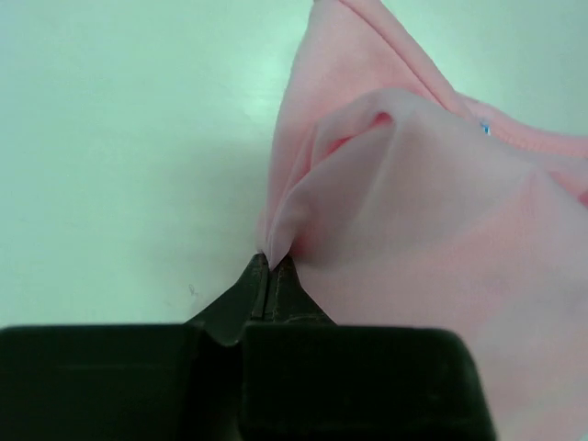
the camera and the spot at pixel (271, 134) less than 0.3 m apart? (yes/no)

yes

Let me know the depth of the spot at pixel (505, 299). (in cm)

Maybe 17.3 cm.

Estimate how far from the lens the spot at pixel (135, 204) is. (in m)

Depth: 0.210 m.

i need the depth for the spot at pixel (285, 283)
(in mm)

About 110 mm from the camera.

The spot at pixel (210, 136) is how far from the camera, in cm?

The depth is 19.8 cm.

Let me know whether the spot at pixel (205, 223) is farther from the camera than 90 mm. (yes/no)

yes

